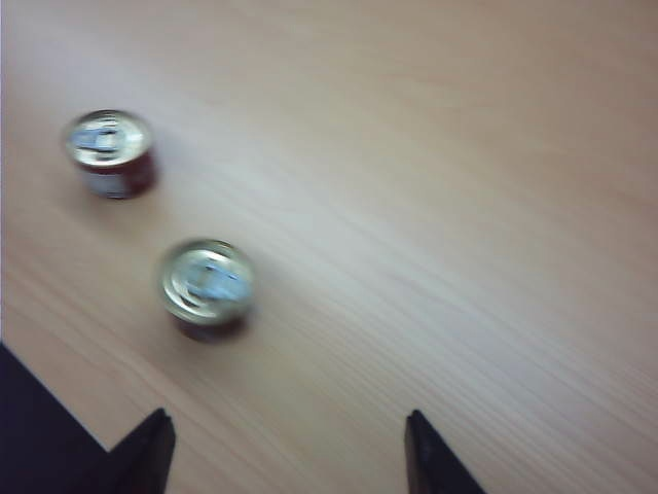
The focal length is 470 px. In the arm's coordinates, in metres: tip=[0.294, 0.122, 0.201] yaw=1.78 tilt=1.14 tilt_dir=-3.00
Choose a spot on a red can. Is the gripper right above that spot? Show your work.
Red can: pixel (208, 287)
Spot straight below the gripper: below the image
Gap right in the image: about -0.044 m
Gap up in the image: about 0.102 m
Image right, in the arm's axes = (cos(yaw), sin(yaw)) = (cos(1.78), sin(1.78)) = (-0.208, 0.978)
Image up, in the arm's axes = (-sin(yaw), cos(yaw)) = (-0.978, -0.208)
Move = gap right * image right + gap up * image up = -0.044 * (-0.208, 0.978) + 0.102 * (-0.978, -0.208) = (-0.091, -0.064) m
New position = tip + move = (0.294, 0.122) + (-0.091, -0.064) = (0.203, 0.058) m
Length of the move = sqrt((-0.091)^2 + (-0.064)^2) = 0.111 m
Lined up (within 0.02 m)? 0.111 >= 0.02, so no
